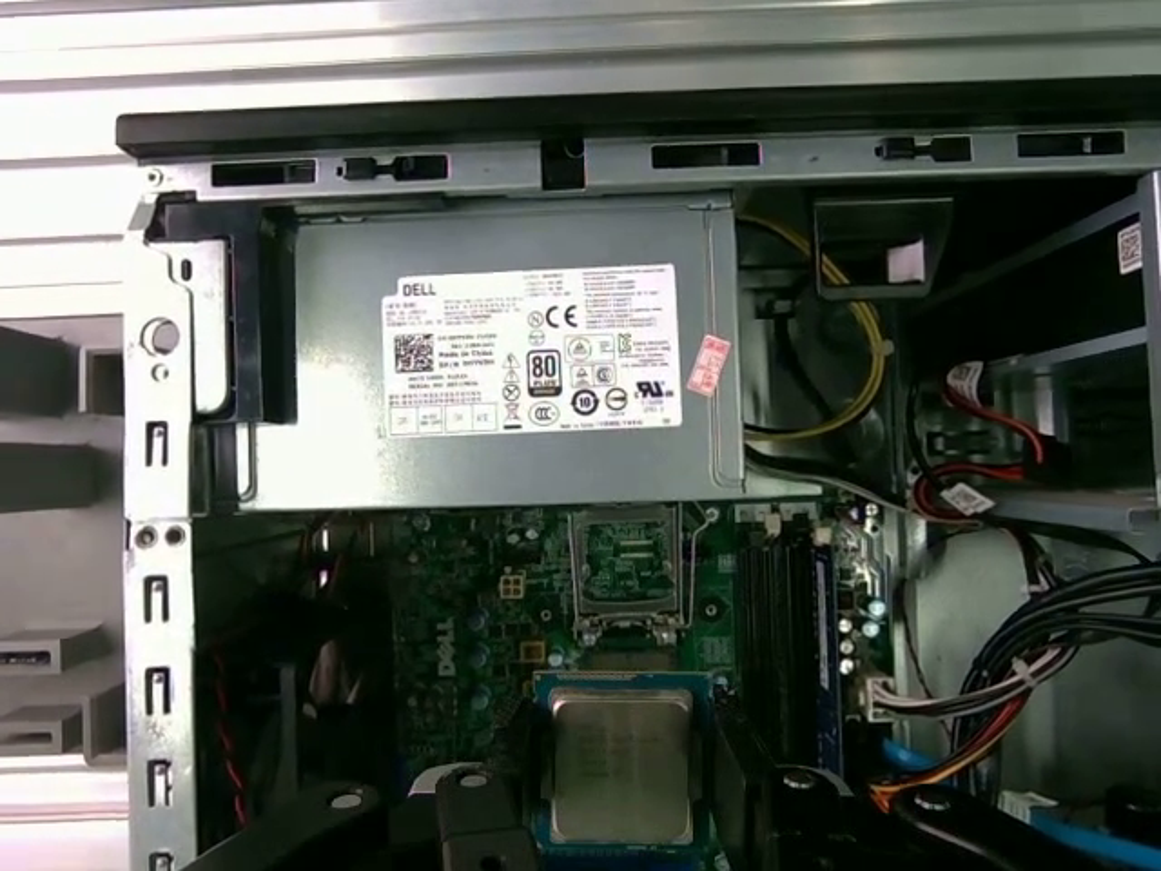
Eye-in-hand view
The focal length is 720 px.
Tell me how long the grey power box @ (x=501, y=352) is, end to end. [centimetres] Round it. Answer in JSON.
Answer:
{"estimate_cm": 12}
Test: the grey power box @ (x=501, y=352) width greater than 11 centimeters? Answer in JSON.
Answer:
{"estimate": false}
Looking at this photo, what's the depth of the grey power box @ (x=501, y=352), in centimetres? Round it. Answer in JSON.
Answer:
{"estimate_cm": 19}
